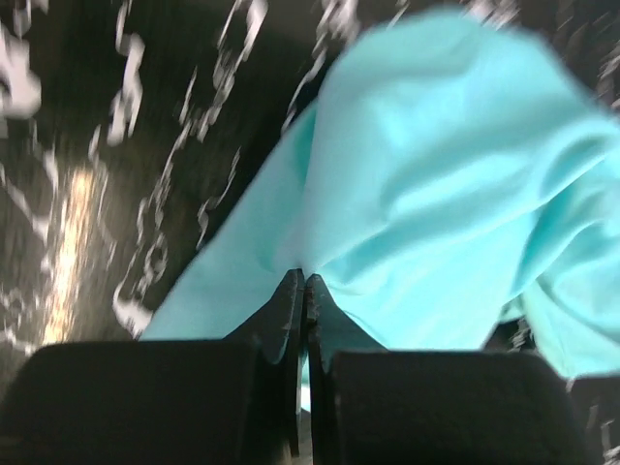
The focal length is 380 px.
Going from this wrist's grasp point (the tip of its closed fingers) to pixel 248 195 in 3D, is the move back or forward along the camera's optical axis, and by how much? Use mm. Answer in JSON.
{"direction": "forward", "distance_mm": 79}

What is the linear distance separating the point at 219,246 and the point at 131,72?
0.106 meters

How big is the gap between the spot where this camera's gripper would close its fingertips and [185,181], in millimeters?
113

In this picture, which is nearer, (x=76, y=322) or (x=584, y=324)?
(x=76, y=322)

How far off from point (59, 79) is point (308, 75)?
135mm

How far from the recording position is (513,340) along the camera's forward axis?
1.077ft

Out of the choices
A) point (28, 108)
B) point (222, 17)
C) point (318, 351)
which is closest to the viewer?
point (318, 351)

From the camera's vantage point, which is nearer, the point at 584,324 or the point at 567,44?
the point at 584,324

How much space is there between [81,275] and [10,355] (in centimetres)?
5.7

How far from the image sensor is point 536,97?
244 mm

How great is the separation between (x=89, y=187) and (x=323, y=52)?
15.8cm

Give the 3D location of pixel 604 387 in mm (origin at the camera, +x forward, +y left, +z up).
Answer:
(383, -301, -156)

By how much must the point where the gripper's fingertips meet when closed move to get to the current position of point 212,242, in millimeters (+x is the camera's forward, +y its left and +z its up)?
(80, 58, 15)

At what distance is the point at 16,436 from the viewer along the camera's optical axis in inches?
1.19

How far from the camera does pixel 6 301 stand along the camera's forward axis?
0.201 metres

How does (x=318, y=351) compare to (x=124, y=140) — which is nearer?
(x=318, y=351)

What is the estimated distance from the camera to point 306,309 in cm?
10.7

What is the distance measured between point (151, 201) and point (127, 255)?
0.113ft

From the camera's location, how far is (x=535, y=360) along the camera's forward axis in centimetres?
3.5

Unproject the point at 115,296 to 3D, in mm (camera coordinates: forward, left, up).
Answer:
(218, 114, -35)

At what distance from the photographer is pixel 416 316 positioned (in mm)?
236

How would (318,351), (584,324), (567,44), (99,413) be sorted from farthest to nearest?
(567,44) > (584,324) > (318,351) > (99,413)

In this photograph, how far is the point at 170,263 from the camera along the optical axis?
225 mm

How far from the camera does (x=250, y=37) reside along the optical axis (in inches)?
8.58

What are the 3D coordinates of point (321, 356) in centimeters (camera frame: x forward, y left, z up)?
(7.4, -0.2, -2.3)

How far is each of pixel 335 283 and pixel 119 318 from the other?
0.429 ft

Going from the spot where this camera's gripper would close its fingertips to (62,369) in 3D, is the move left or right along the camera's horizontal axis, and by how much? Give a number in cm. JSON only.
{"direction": "left", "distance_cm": 2.0}
